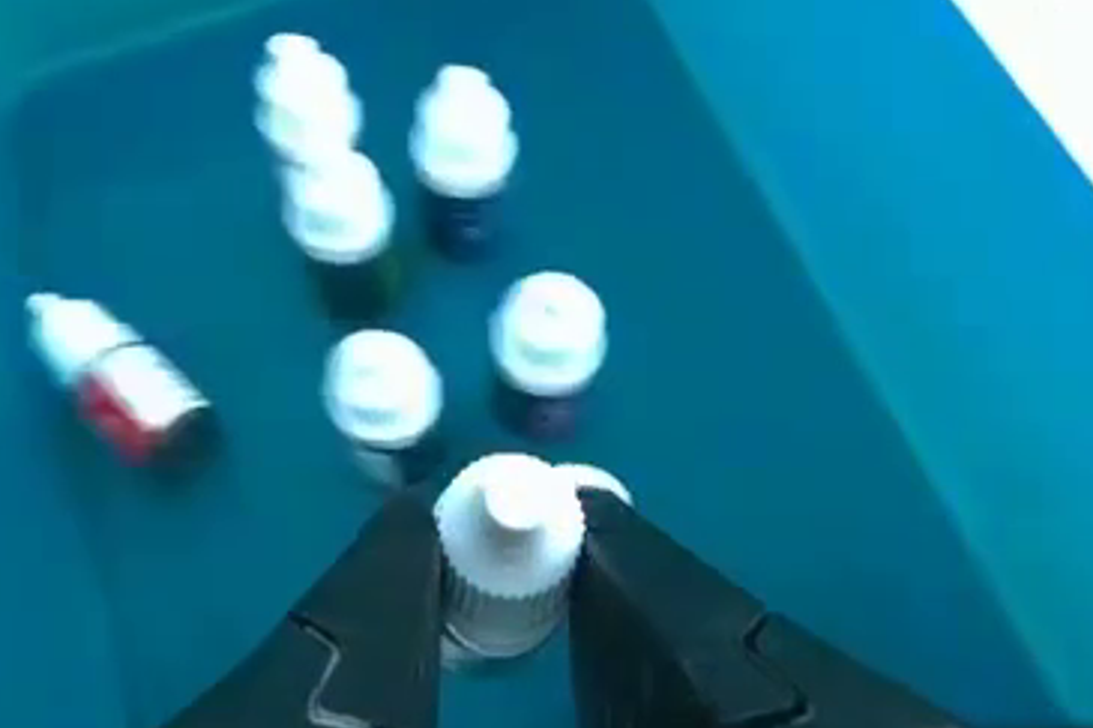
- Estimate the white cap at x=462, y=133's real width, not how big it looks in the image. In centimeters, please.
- 2.0 cm
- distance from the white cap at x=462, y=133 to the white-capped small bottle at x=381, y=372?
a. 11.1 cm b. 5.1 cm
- b
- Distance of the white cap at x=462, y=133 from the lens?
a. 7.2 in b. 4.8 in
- a
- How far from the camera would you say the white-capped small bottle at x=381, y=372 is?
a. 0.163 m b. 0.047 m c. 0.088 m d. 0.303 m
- a
